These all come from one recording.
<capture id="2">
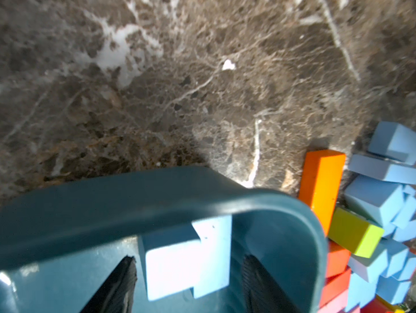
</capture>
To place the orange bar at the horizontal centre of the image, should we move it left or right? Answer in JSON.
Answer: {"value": "left"}
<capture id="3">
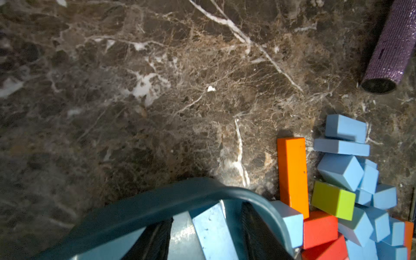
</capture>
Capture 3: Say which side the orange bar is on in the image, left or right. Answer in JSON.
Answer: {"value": "right"}
